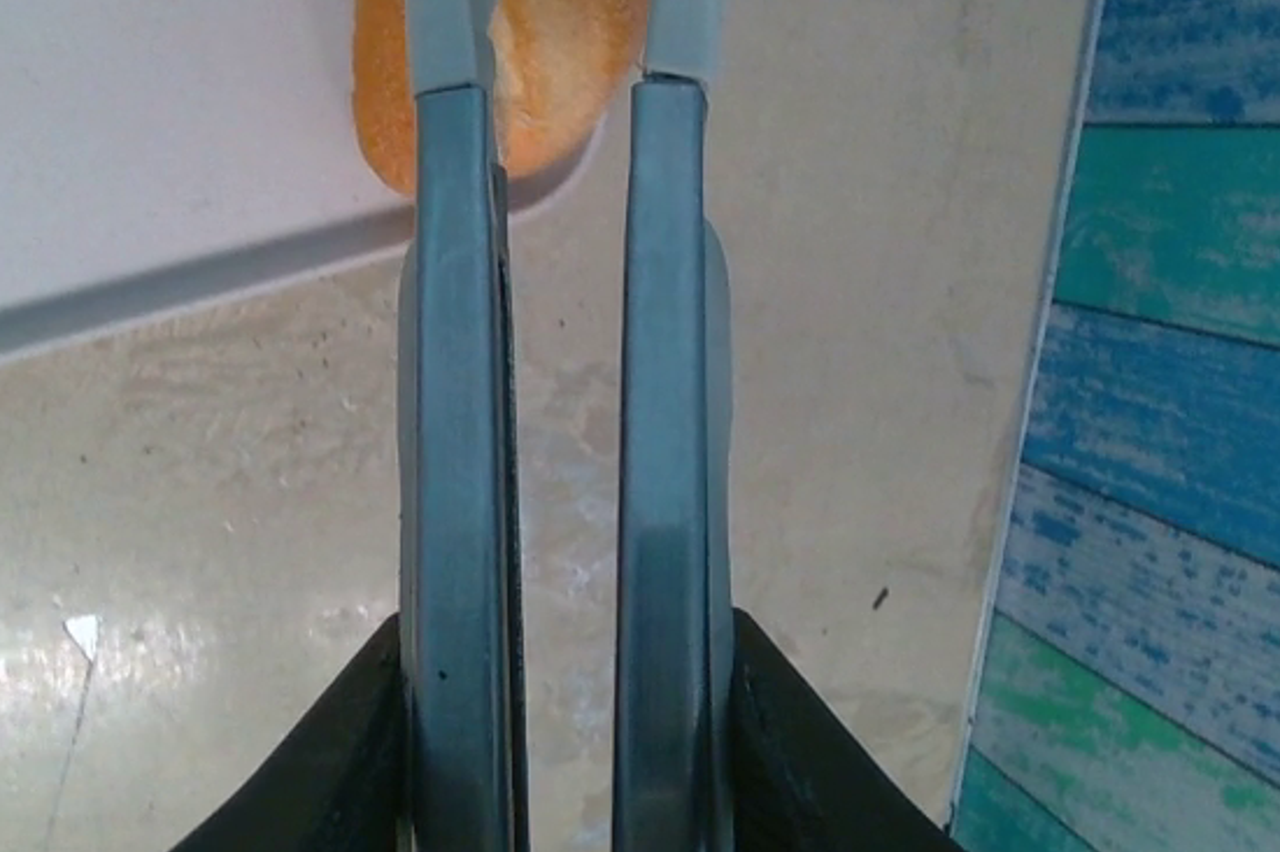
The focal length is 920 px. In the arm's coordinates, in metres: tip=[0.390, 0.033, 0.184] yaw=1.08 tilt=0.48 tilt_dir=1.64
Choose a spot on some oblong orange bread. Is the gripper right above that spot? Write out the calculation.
Oblong orange bread: at (550, 3)
Spot straight below the gripper: (568, 656)
Offset right in the picture ≈ 0.032 m
Offset up in the picture ≈ 0.075 m
Picture right, in the arm's axes = (cos(yaw), sin(yaw)) = (cos(1.08), sin(1.08)) = (0.471, 0.882)
Picture up, in the arm's axes = (-sin(yaw), cos(yaw)) = (-0.882, 0.471)
Move = offset right × picture right + offset up × picture up = 0.032 × (0.471, 0.882) + 0.075 × (-0.882, 0.471) = (-0.051, 0.064) m
Goal = tip + move = (0.390, 0.033) + (-0.051, 0.064) = (0.339, 0.097) m
Length of the move = √((-0.051)² + 0.064²) = 0.082 m
Lined up (within 0.02 m)? 0.082 ≥ 0.02, so no
